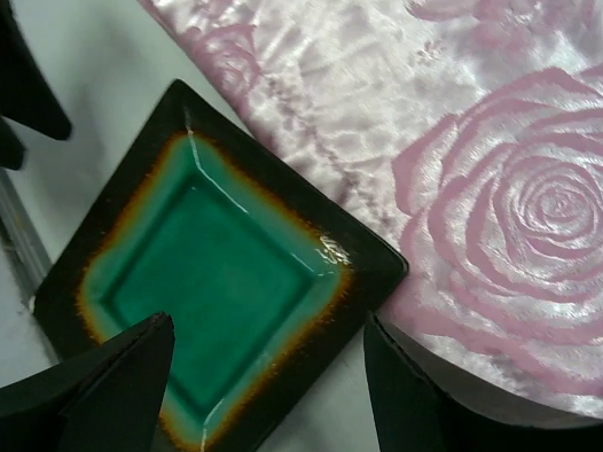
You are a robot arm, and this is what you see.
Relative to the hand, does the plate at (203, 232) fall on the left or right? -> left
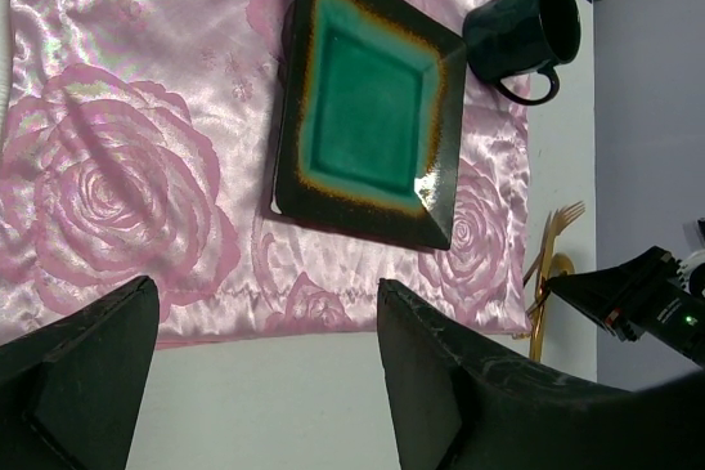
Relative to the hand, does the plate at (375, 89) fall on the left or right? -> right
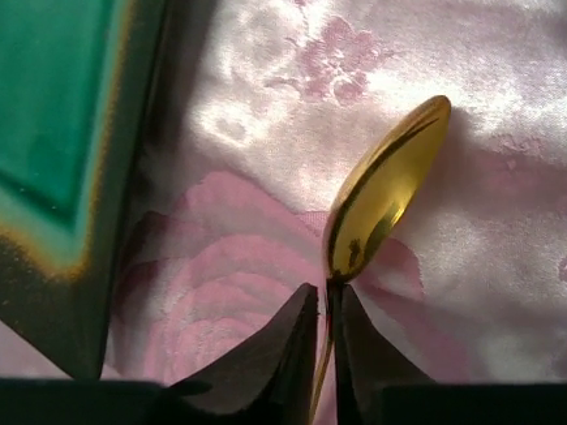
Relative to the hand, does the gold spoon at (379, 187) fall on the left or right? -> right
